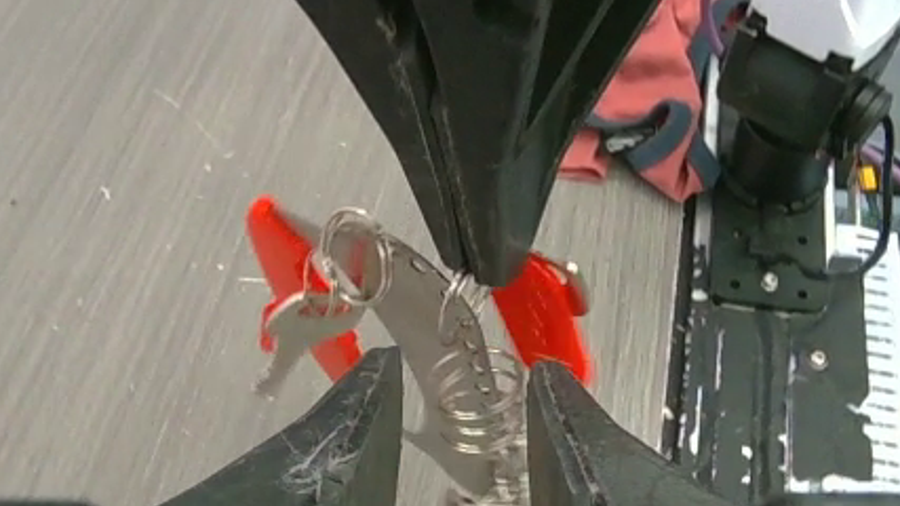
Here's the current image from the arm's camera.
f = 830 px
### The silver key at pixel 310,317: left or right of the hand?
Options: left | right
left

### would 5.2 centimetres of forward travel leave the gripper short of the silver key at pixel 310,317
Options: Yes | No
No

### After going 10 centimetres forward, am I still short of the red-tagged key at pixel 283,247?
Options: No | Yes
No

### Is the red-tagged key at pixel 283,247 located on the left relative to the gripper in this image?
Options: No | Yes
Yes

